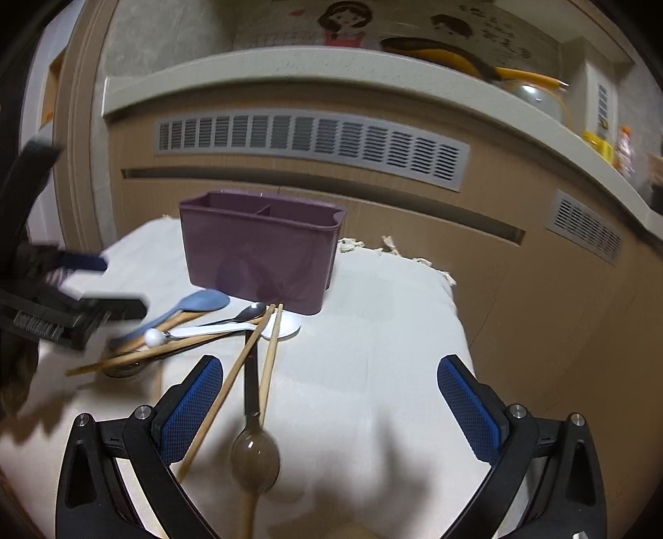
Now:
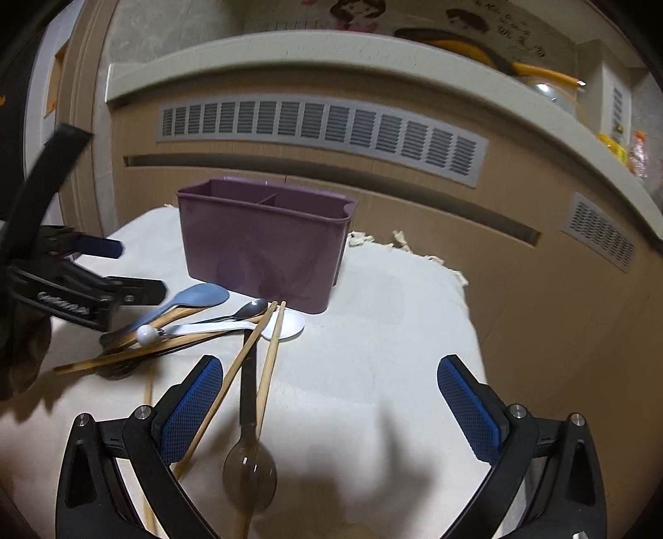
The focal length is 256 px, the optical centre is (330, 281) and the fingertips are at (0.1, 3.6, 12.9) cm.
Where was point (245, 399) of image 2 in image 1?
[249, 393]
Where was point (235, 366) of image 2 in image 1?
[237, 364]
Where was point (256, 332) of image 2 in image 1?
[256, 332]
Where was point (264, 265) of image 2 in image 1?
[261, 271]
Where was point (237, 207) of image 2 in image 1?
[235, 217]
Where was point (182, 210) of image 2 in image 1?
[184, 221]
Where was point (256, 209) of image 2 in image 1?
[252, 219]
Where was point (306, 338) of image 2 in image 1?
[302, 338]
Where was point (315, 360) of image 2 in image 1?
[312, 358]
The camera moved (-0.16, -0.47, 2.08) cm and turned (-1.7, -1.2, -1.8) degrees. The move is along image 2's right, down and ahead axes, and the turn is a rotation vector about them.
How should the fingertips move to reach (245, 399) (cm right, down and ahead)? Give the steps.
Same point in image 1: (249, 393)
Lens distortion: too large to triangulate
Depth by eye ≈ 16.1 cm
Right of the camera ≈ -6.1 cm
Down from the camera ≈ 8.4 cm
Offset = (right, down, depth) − fingertips = (-6.1, 8.4, 16.1) − (0.1, 3.6, 12.9) = (-6.2, 4.8, 3.2) cm
Between the fingers? no
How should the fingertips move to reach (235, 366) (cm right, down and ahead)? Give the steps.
Same point in image 1: (237, 364)
Lens distortion: small
With the camera's turn undone = (237, 364) rotated by (1.7, 1.2, 1.8) degrees = (241, 352)
Parallax in y = 352 − 366 = -14 px
Pixels from centre = 352 − 281 = 71 px
Depth = (focal length × move down − pixels from centre × move ahead) / parallax = (256 × (-0.47) − 71 × 2.08) / (-14) = (-120.32 − 147.68) / (-14) = -268 / (-14) = 19.1 cm
Right of the camera ≈ -7.8 cm
Down from the camera ≈ 6.9 cm
Offset = (right, down, depth) − fingertips = (-7.8, 6.9, 19.1) − (0.1, 3.6, 12.9) = (-7.9, 3.3, 6.2) cm
Between the fingers? no
